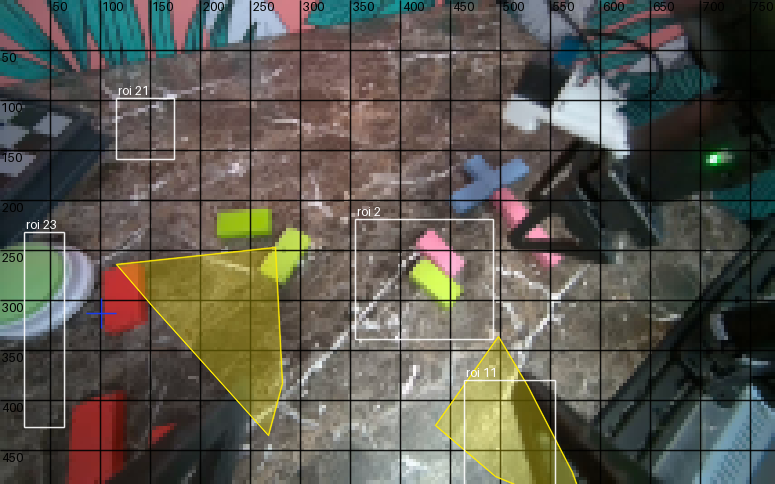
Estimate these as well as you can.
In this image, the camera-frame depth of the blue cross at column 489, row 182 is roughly 40.7 centimeters.
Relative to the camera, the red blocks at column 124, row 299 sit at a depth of 26.9 centimeters.
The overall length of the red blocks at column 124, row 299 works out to 6.3 centimeters.
